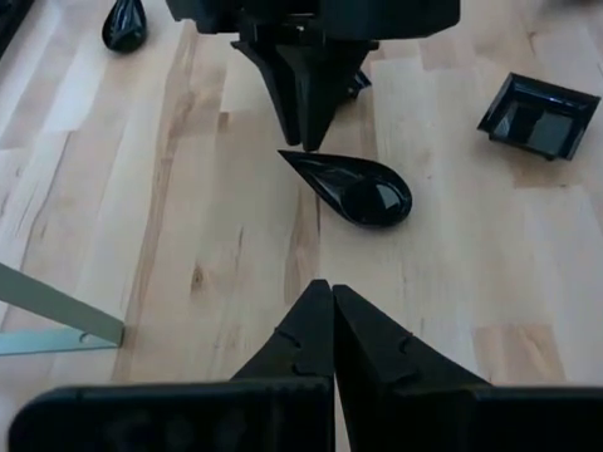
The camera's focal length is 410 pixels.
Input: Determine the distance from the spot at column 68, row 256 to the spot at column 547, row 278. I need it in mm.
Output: 326 mm
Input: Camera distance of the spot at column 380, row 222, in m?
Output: 0.266 m
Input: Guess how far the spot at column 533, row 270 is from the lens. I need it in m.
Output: 0.243 m
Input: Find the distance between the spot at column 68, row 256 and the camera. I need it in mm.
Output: 302 mm
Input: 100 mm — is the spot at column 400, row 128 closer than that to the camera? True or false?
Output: false
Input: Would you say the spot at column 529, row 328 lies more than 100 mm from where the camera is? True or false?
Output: true
